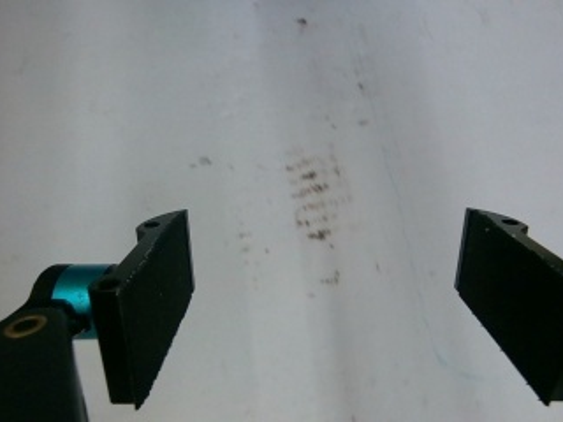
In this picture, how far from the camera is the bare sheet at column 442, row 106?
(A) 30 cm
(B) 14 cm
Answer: A
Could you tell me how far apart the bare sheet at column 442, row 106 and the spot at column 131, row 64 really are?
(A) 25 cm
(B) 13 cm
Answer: A
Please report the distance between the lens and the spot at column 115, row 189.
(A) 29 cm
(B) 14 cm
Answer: A
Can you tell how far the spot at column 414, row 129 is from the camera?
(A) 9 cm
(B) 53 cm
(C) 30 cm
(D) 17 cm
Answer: C
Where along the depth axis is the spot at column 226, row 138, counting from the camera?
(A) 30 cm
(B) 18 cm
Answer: A
